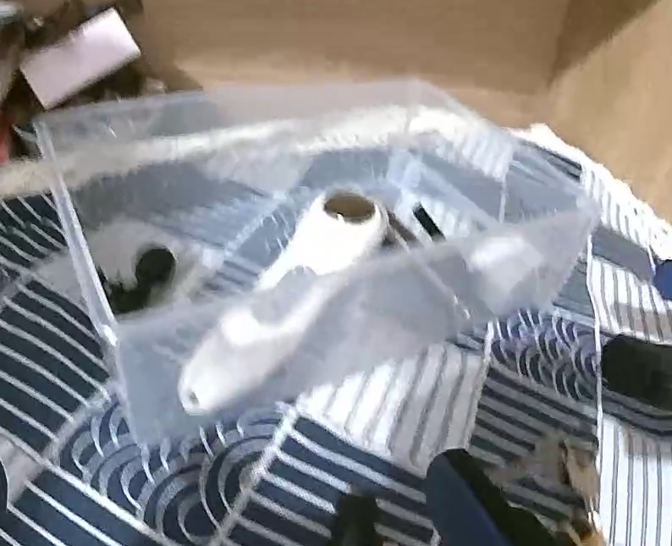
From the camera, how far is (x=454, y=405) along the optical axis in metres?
0.230

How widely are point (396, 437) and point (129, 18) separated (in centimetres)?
33.1

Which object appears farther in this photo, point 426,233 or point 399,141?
point 399,141

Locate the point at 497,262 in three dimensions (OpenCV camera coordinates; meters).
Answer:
(0.075, -0.005, 0.232)

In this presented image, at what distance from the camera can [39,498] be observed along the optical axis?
151 millimetres

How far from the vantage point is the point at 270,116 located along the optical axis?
30.7 cm

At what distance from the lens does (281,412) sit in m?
0.204

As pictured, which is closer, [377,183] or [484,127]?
[484,127]

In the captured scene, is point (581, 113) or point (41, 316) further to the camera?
point (581, 113)

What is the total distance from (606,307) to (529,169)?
4.33 inches

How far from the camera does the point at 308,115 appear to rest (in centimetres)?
32.5

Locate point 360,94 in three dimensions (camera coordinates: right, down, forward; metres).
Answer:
(0.019, -0.116, 0.328)

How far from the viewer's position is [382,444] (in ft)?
0.675

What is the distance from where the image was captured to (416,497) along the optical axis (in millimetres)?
190

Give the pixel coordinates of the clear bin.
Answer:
(302, 270)

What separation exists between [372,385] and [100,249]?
0.526 feet

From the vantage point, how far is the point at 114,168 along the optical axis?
11.34 inches

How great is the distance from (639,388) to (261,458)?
0.210 m
